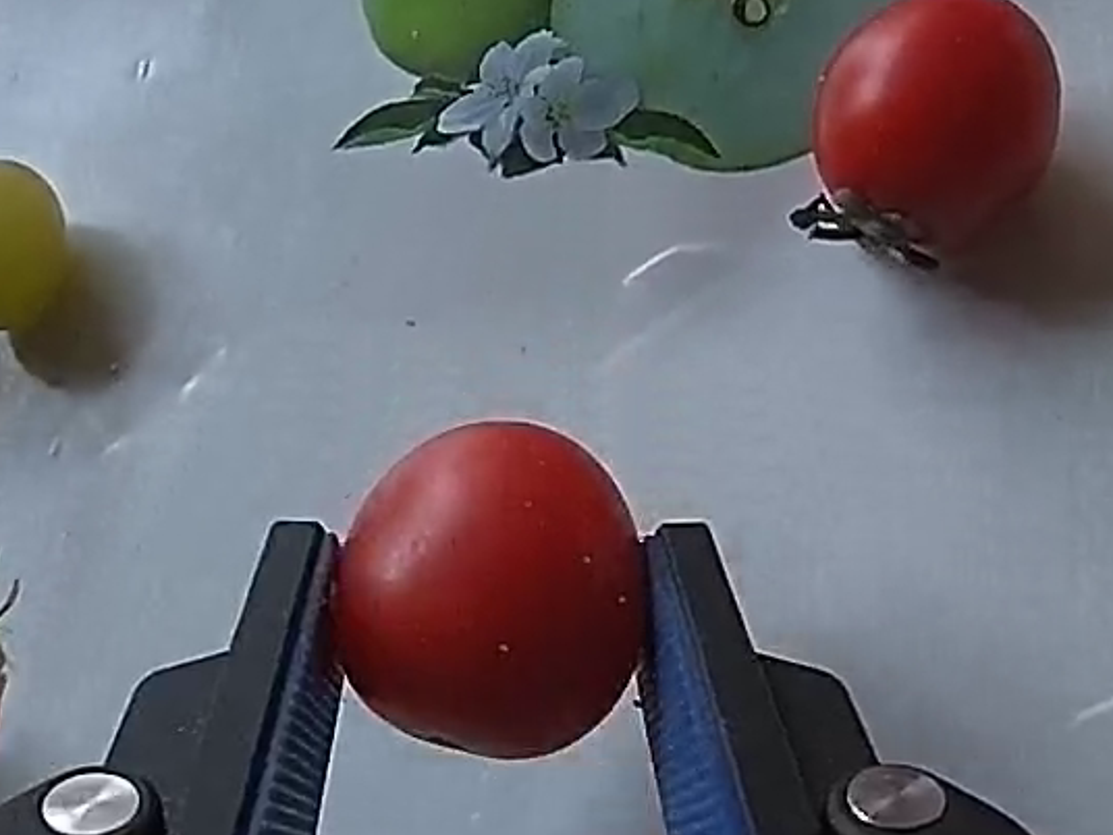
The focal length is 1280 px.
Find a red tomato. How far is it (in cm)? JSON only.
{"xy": [486, 597], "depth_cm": 10.7}
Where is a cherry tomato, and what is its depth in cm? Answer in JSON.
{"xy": [937, 100], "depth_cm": 14.0}
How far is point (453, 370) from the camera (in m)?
0.169
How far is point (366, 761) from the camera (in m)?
0.145
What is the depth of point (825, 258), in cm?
16.0
